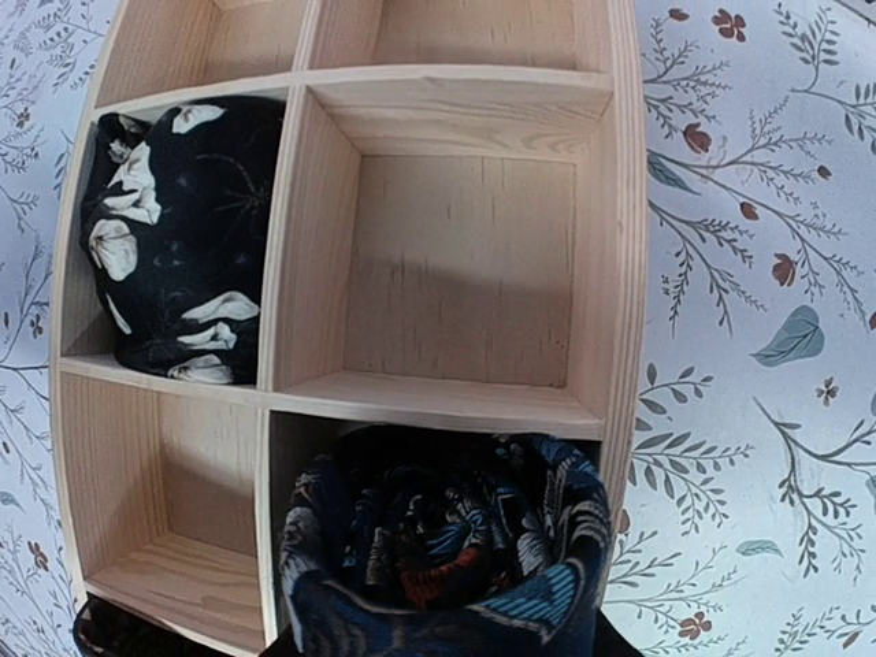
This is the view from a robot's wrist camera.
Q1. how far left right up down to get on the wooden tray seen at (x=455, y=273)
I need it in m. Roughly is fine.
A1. 0.00 to the right, 0.04 up

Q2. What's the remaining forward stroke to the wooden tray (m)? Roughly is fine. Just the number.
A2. 0.08

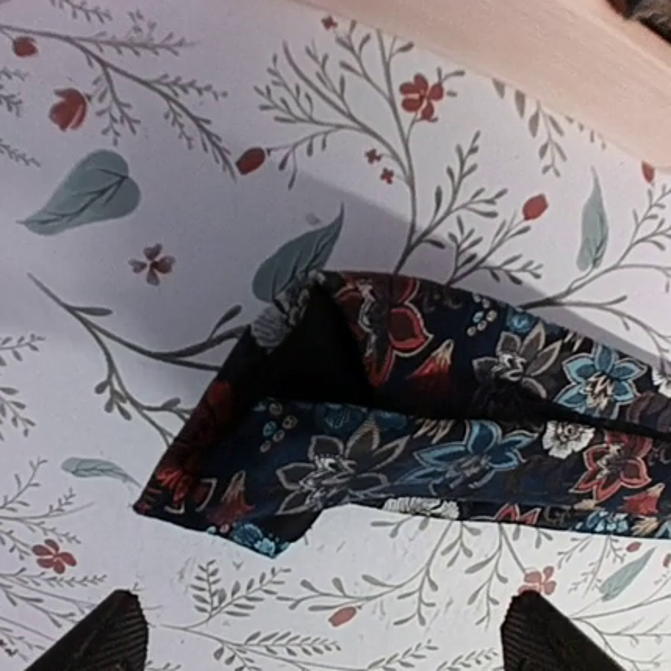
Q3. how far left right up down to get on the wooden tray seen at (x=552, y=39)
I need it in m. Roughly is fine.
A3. 0.05 to the right, 0.11 up

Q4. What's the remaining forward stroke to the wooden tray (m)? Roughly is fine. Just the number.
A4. 0.06

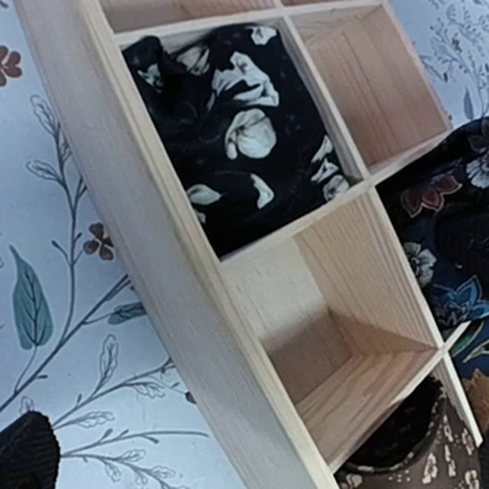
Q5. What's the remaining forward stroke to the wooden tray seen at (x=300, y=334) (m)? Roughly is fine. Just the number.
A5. 0.10

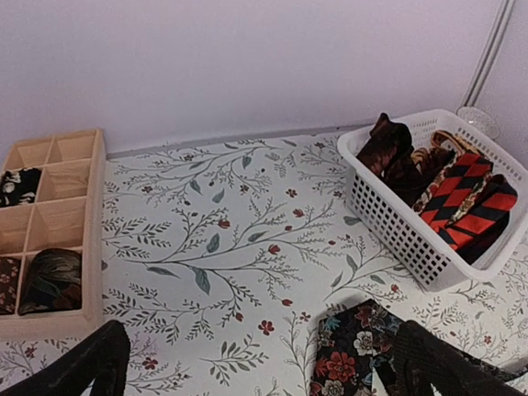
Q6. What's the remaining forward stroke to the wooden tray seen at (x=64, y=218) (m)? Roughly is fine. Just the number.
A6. 0.23

